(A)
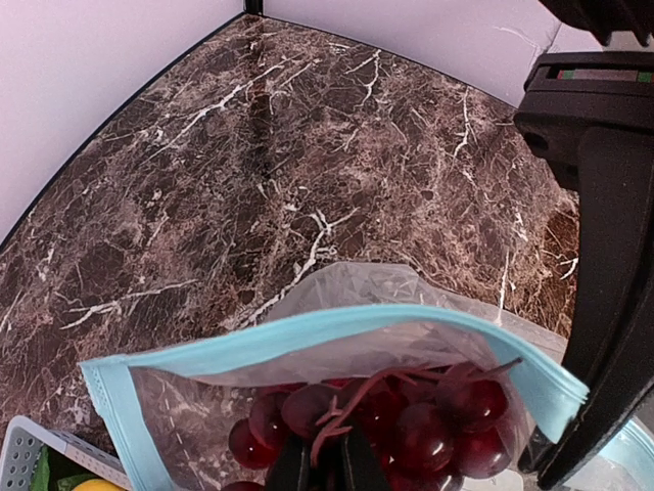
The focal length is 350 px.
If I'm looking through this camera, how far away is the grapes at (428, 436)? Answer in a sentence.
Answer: The camera's distance to the grapes at (428, 436) comes out to 3 inches.
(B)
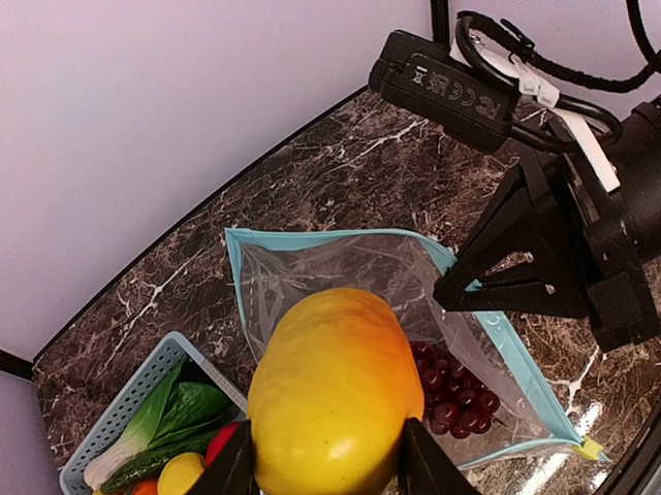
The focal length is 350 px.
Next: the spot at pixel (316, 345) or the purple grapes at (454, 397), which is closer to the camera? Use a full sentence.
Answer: Of the spot at pixel (316, 345) and the purple grapes at (454, 397), nearest the camera position is the spot at pixel (316, 345).
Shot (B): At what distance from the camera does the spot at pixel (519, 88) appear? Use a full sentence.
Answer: The camera sees the spot at pixel (519, 88) at a depth of 4 inches.
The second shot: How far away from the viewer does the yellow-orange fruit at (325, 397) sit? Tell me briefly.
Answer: The yellow-orange fruit at (325, 397) sits 3 inches from the camera.
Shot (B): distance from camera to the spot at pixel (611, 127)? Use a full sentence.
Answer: The photo places the spot at pixel (611, 127) at a depth of 4 inches.
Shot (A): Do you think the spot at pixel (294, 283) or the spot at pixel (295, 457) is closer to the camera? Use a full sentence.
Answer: Of the spot at pixel (294, 283) and the spot at pixel (295, 457), the lower depth value goes to the spot at pixel (295, 457).
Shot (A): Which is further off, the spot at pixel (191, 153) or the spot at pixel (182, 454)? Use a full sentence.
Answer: Between the spot at pixel (191, 153) and the spot at pixel (182, 454), the more distant from the lens is the spot at pixel (191, 153).
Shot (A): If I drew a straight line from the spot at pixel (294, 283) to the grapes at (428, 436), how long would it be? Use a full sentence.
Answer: A string stretched from the spot at pixel (294, 283) to the grapes at (428, 436) would measure 11 inches.
